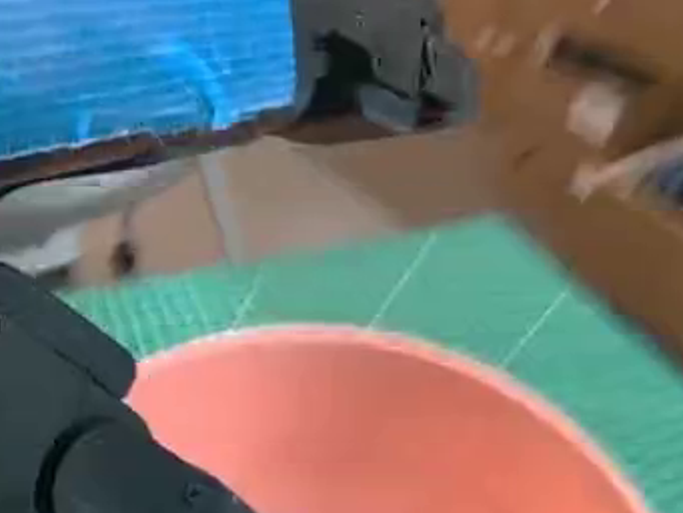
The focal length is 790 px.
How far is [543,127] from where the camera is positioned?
2112 millimetres

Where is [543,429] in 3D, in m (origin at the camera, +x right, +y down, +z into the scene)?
(0.071, 0.061, 0.281)

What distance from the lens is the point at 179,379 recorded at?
283 millimetres

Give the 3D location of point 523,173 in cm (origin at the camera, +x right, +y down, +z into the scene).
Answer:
(49.5, -22.8, 218.5)

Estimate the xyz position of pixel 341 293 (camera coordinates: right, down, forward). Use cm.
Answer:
(-0.1, 2.3, 50.0)

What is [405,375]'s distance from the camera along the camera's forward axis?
0.305m

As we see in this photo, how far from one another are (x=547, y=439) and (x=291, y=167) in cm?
199.1

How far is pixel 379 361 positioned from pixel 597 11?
2.041m

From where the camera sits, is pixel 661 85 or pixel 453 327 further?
pixel 661 85

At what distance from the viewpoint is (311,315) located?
18.89 inches

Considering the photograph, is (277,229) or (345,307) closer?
(345,307)

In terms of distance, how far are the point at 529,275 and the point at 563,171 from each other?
160.4cm

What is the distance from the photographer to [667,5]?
195.8 centimetres

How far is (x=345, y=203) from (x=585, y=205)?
60.7cm

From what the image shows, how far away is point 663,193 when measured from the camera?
1.751m

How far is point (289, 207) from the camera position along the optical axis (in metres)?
2.039

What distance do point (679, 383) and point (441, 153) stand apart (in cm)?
198.5

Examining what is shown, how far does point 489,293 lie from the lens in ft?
1.681

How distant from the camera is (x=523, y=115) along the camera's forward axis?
2.165 meters

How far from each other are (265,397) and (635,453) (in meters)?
0.209
